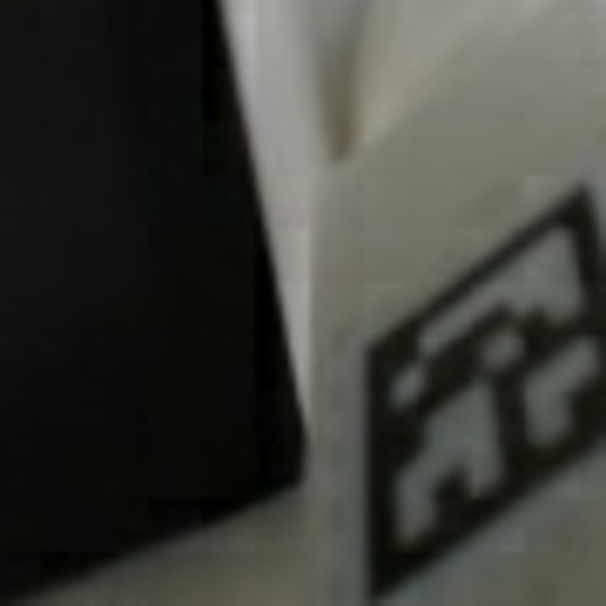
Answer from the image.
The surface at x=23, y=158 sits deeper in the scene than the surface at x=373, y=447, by 64 mm.
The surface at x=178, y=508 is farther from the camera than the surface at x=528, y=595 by 95 mm.
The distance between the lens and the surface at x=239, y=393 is 157 mm.
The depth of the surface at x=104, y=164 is 148 mm.
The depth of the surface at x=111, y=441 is 159 mm.
